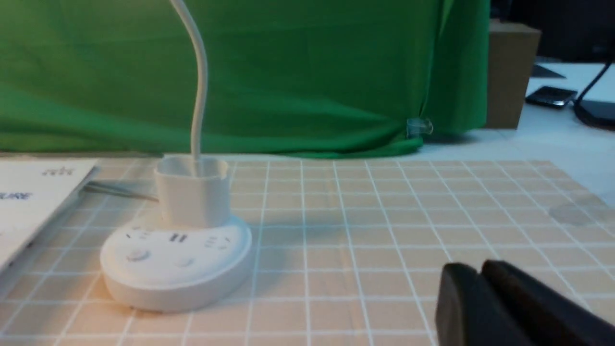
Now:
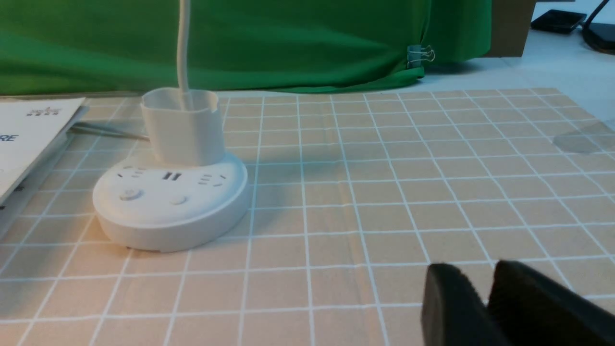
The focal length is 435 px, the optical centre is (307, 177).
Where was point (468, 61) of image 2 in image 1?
[465, 133]
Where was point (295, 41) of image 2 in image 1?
[300, 110]
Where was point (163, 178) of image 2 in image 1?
[170, 239]
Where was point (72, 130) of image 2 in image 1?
[83, 189]
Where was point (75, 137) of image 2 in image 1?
[85, 195]
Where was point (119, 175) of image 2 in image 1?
[127, 235]
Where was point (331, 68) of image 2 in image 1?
[334, 136]
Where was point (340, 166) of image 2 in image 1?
[342, 231]
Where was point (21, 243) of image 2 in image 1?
[27, 300]
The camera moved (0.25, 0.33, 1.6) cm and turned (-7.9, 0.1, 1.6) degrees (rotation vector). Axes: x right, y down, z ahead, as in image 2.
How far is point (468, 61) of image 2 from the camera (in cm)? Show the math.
Match in image 1: (465, 133)
Lens distortion: small
Without the rotation = (465, 133) rotated by (7.9, -0.1, -1.6) degrees = (466, 67)
Disparity in y = 67 - 61 = 6 px, too small to triangulate
Depth by eye ≈ 72.2 cm
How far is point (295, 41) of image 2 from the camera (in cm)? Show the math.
Match in image 1: (300, 110)
Lens distortion: small
Without the rotation = (300, 110) rotated by (7.9, -0.1, -1.6) degrees = (296, 47)
Disparity in y = 47 - 41 = 6 px, too small to triangulate
Depth by eye ≈ 60.1 cm
